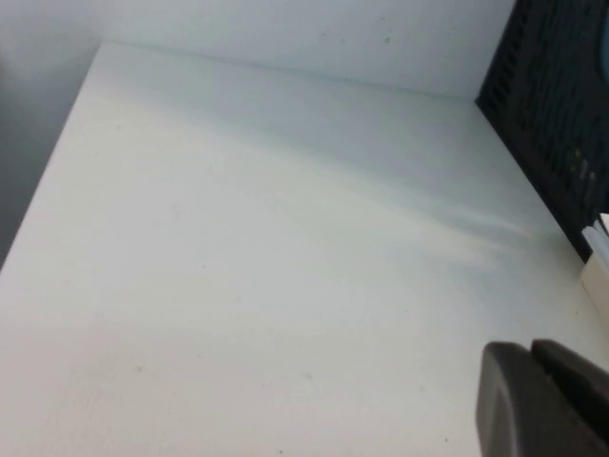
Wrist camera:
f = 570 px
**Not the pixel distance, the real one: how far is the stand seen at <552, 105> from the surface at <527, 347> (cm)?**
~24.8cm

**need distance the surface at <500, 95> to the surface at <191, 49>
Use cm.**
~30.5cm

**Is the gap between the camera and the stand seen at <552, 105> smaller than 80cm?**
Yes

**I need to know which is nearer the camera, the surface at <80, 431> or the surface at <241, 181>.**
The surface at <80, 431>

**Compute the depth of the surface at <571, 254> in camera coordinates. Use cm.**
~43.3cm

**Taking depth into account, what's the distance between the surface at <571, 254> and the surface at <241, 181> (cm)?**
~25.2cm

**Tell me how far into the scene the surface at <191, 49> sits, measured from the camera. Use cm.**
~55.1cm

